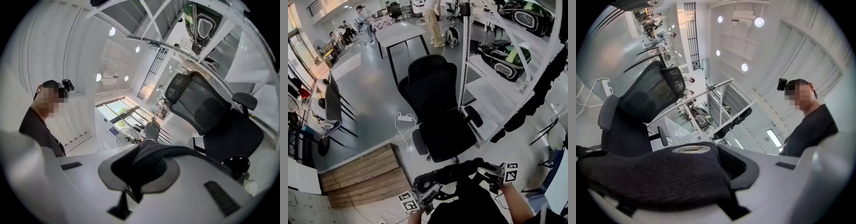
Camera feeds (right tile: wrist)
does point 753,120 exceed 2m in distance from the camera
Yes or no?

yes

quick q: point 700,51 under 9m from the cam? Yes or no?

yes

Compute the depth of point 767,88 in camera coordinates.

1.46m

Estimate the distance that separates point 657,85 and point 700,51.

6.43m

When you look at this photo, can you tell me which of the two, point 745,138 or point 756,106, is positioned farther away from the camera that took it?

point 745,138

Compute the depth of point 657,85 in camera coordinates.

0.50m

